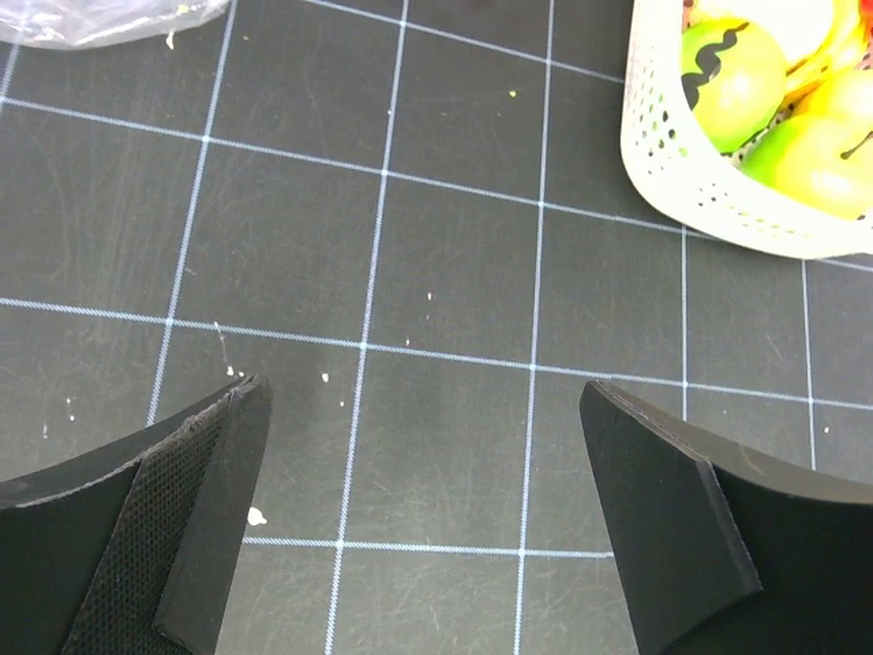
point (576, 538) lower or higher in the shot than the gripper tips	lower
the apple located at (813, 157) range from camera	32 cm
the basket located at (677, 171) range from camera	31 cm
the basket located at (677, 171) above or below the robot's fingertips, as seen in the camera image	above
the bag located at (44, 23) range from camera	28 cm
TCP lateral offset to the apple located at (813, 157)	23 cm to the right
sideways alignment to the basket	14 cm to the right
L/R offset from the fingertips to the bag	20 cm to the left
